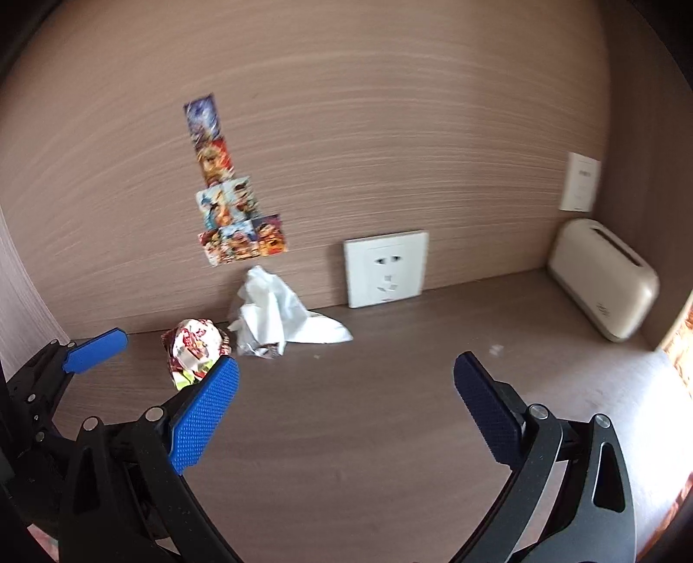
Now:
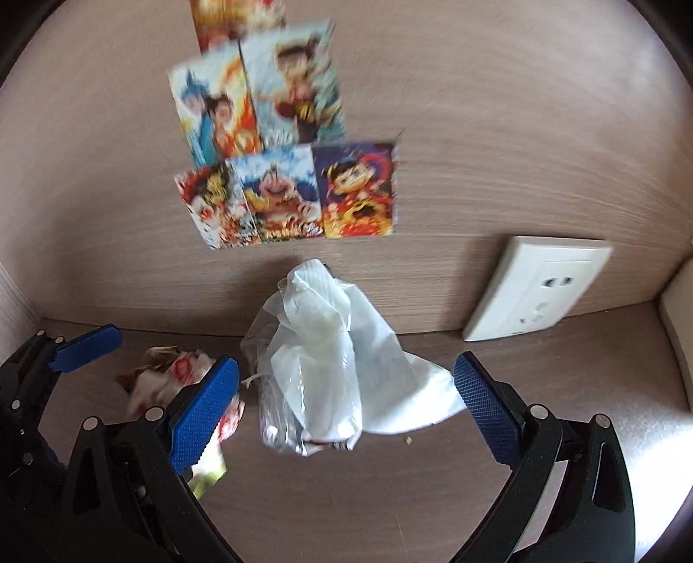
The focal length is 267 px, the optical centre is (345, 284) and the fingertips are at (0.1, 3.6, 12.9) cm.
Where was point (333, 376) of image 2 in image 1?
[268, 314]
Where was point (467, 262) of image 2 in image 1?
[329, 259]
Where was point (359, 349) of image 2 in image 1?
[280, 302]
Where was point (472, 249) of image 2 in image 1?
[328, 252]
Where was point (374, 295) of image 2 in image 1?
[291, 283]
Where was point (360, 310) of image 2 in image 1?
[278, 285]
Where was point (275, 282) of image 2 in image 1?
[242, 280]
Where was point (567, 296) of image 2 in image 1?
[408, 270]
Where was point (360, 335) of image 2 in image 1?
[279, 296]
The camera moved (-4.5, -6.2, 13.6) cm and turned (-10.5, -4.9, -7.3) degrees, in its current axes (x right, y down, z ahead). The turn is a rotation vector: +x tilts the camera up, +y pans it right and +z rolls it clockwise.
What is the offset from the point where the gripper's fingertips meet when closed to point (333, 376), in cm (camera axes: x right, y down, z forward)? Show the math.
Same point in image 1: (268, 314)
Lens distortion: small
Corrected for the turn = (268, 314) rotated by (10.5, 4.9, 7.3) degrees = (292, 257)
Disparity in y = 257 − 376 = -119 px
Pixels from centre = 257 − 284 = -27 px
Depth = (focal length × move down − pixels from centre × move ahead) ÷ disparity = (267 × (-6.2) − (-27) × 13.6) ÷ (-119) = (-1655.4 − (-367.2)) ÷ (-119) = -1288.2 ÷ (-119) = 10.8 cm
Right of the camera ≈ -0.5 cm
Down from the camera ≈ 3.9 cm
Offset = (right, down, depth) − fingertips = (-0.5, 3.9, 10.8) − (0.1, 3.6, 12.9) = (-0.6, 0.3, -2.1) cm
Is that point where the fingertips would close? yes
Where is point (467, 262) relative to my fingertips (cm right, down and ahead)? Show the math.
Same point in image 1: (329, 259)
Lens distortion: too large to triangulate
Depth ≈ 11.6 cm
Right of the camera ≈ 5.7 cm
Down from the camera ≈ -1.0 cm
Offset = (right, down, depth) − fingertips = (5.7, -1.0, 11.6) − (0.1, 3.6, 12.9) = (5.6, -4.6, -1.3) cm
Is that point where the fingertips would close? no
